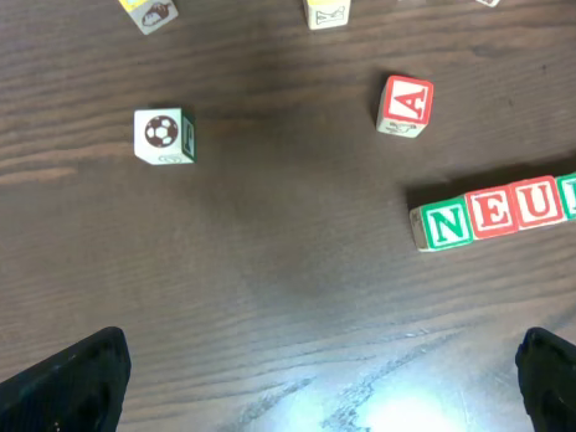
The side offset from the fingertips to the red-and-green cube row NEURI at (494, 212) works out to 112 mm to the right.
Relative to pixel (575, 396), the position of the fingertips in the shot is higher.
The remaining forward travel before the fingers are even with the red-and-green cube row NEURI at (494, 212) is 158 mm.
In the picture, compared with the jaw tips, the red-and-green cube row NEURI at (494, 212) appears higher.
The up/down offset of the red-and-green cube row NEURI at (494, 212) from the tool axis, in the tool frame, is 41 mm down.
